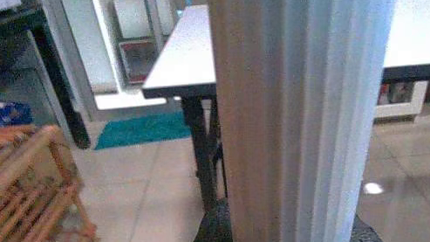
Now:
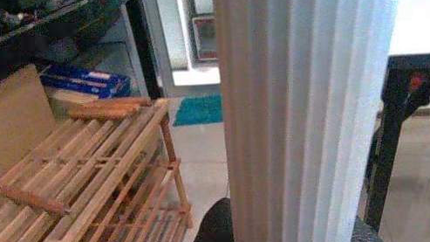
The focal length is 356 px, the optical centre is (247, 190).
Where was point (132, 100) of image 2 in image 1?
[20, 127]
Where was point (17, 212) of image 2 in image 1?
out of view
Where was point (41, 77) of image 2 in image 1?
out of view
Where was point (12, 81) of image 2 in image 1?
out of view
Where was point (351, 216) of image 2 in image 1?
on the gripper
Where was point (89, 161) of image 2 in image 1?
out of view
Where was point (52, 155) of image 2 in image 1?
out of view
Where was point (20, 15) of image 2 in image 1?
out of view
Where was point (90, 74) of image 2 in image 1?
out of view
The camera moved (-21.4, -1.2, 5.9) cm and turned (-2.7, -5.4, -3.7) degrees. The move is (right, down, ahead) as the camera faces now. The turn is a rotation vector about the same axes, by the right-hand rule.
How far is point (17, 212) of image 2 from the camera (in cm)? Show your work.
Match in image 1: out of view, so can't triangulate
Estimated depth ≈ 64.7 cm
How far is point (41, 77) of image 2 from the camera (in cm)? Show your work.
Match in image 1: out of view, so can't triangulate
Estimated depth ≈ 109.2 cm
